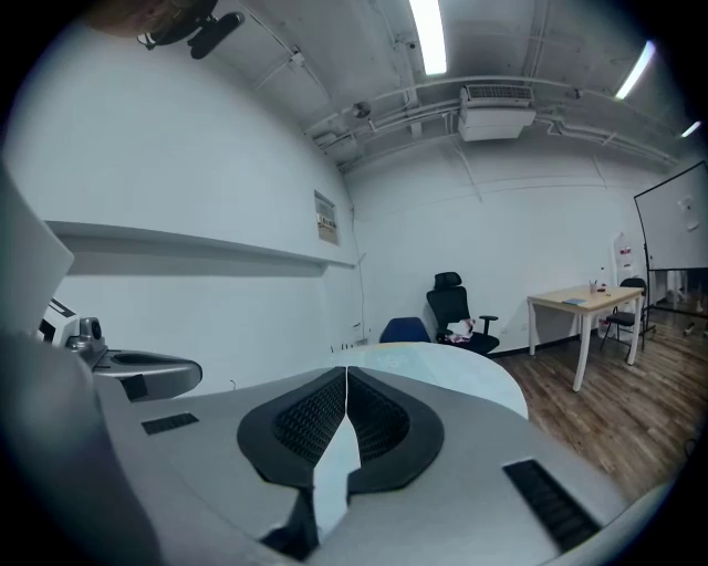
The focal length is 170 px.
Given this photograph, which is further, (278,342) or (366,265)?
(366,265)

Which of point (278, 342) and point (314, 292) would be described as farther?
point (314, 292)

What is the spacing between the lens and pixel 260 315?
97.9 centimetres

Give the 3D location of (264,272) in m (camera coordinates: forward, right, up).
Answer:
(1.063, -0.591, 0.045)

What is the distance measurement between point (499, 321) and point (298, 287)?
2.235 metres

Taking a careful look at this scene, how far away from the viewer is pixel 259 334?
3.084 ft

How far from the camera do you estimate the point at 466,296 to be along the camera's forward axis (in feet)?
5.598

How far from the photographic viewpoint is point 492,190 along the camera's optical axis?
1567 millimetres

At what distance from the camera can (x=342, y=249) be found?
188.1 centimetres

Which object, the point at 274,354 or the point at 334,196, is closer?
the point at 274,354

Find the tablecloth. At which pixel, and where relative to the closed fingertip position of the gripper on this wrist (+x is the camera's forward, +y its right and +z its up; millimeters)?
(443,366), offset (512, 396, -321)

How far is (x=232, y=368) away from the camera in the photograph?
731 millimetres

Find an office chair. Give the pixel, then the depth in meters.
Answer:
(453, 304), 1.697 meters

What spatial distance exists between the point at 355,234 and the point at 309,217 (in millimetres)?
997

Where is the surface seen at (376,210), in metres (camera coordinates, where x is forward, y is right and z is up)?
(2.159, 0.332, 0.929)

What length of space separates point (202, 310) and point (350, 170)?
2.482 meters

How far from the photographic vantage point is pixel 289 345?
1152mm

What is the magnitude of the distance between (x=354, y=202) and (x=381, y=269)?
1036mm

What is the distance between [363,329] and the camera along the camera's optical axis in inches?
84.38
